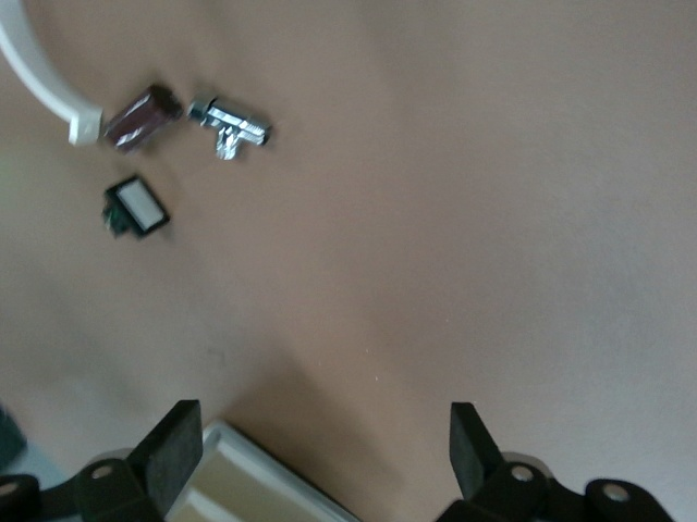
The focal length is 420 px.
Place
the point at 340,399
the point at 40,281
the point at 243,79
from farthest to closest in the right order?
the point at 40,281, the point at 340,399, the point at 243,79

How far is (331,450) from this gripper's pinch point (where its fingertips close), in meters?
0.372

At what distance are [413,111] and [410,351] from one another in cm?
21.3

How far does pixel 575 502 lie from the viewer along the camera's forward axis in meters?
0.101

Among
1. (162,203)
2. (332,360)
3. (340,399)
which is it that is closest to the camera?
(162,203)

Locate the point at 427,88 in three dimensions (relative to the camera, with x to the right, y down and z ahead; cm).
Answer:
(4.9, -11.6, 27.4)

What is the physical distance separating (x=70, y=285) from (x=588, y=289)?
52.7 cm

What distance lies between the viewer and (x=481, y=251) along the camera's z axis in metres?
0.320

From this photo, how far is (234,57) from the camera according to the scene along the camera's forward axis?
11.75 inches

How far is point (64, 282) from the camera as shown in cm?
48.1

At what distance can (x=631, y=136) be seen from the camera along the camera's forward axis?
25.5 cm

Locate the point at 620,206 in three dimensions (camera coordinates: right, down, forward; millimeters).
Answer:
(177, -39, 277)

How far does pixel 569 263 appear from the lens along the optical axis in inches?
12.05

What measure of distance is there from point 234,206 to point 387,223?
5.25 inches

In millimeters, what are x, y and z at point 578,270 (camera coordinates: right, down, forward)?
(166, 3, 306)

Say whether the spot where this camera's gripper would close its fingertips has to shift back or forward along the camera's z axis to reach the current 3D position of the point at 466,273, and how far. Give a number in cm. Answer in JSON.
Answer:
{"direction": "forward", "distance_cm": 16.9}

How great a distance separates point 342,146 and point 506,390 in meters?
0.260

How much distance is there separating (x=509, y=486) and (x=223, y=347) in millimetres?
404

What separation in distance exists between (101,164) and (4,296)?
0.287m

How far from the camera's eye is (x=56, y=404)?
0.631 meters

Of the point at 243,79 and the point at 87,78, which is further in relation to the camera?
the point at 87,78

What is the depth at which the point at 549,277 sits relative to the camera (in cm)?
31.6

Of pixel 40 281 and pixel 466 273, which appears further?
pixel 40 281

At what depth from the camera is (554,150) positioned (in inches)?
10.67

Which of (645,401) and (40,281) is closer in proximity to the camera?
(645,401)

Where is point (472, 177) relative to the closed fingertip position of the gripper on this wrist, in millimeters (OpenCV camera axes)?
(94, -124, 131)

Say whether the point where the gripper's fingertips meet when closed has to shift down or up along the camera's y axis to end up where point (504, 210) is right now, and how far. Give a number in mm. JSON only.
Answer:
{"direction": "up", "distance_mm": 102}
